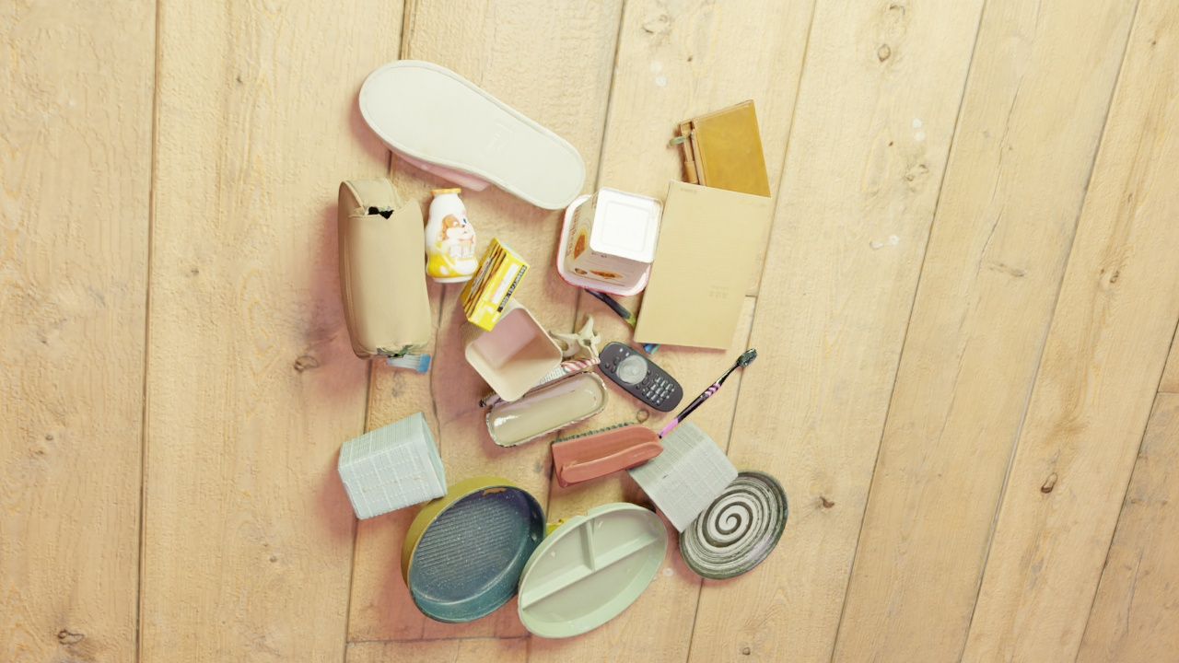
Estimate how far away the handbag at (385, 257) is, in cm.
94.4
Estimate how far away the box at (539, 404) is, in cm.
106.8
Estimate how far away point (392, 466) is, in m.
0.99
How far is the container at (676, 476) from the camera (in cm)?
114.6
